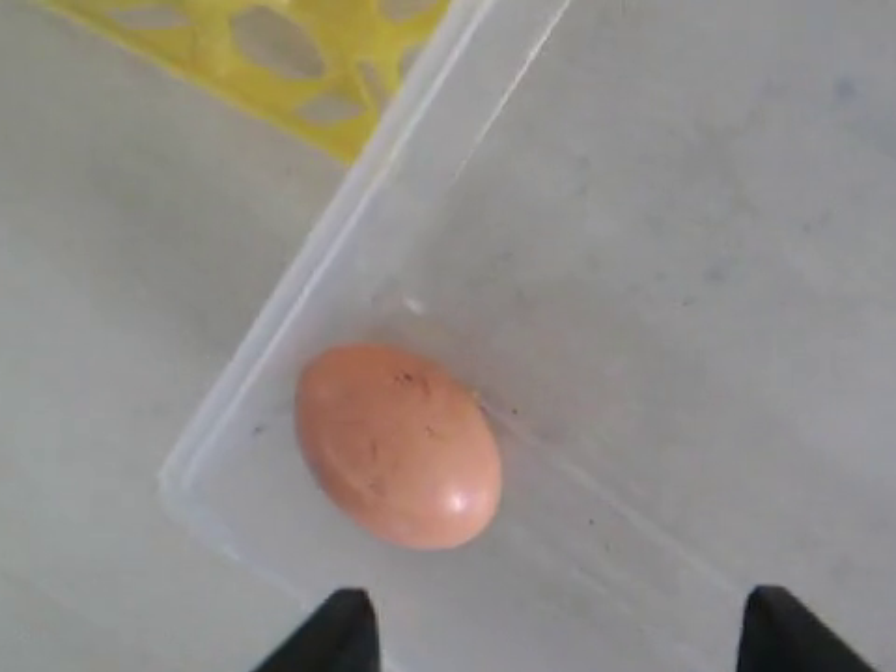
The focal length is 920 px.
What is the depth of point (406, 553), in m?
0.276
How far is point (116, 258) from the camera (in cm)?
26.2
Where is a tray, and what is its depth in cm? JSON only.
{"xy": [323, 47], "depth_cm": 23.8}
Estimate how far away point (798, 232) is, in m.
0.237
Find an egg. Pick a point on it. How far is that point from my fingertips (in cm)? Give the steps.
Where the fingertips would meet: pixel (560, 652), depth ~ 12.0 cm
Egg: pixel (396, 445), depth ~ 20.8 cm
Ahead = object depth - fingertip depth = 20.8 - 12.0 = 8.8 cm
Right of the fingertips ~ -3.8 cm
Down from the fingertips ~ -2.4 cm
Total distance = sqrt(ahead**2 + right**2 + down**2) = sqrt(8.8**2 + (-3.8)**2 + (-2.4)**2) = 9.9 cm
